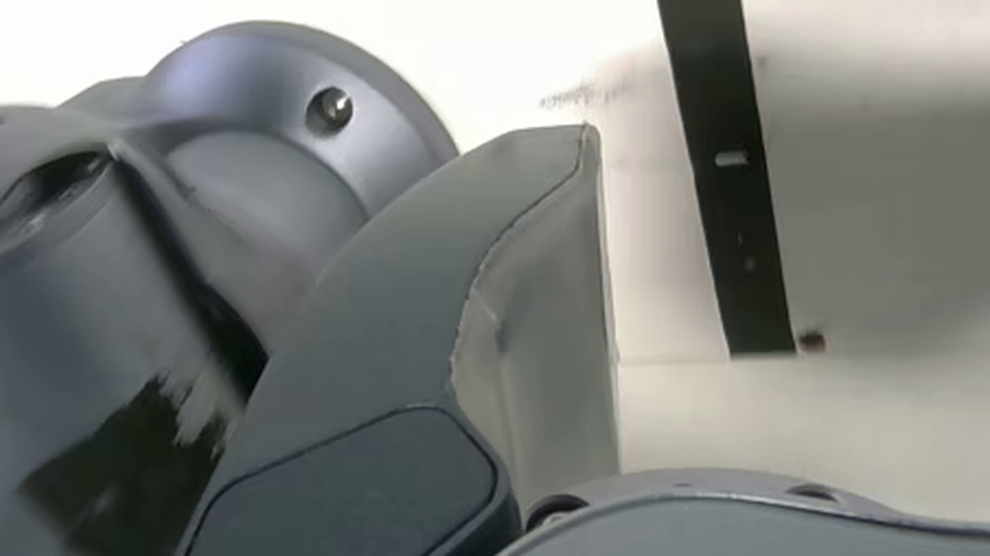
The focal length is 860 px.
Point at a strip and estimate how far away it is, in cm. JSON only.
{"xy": [712, 97], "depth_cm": 22.0}
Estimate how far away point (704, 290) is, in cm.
25.3
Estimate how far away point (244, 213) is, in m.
0.205
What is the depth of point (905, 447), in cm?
27.0
